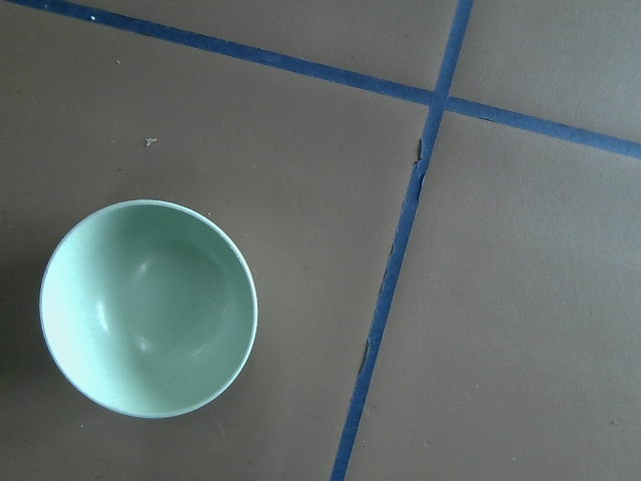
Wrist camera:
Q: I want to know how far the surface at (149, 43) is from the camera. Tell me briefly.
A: The surface at (149, 43) sits about 12.8 inches away.
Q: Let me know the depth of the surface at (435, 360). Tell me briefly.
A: Its depth is about 13.2 inches.
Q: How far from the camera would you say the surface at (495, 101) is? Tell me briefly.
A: Roughly 12.7 inches.
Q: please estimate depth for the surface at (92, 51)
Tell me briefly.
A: Estimated at 12.8 inches.
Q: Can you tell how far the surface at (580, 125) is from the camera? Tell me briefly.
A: Somewhere near 12.7 inches.
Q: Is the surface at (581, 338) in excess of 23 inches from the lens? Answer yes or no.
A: no
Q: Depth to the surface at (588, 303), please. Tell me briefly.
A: About 13.0 inches.
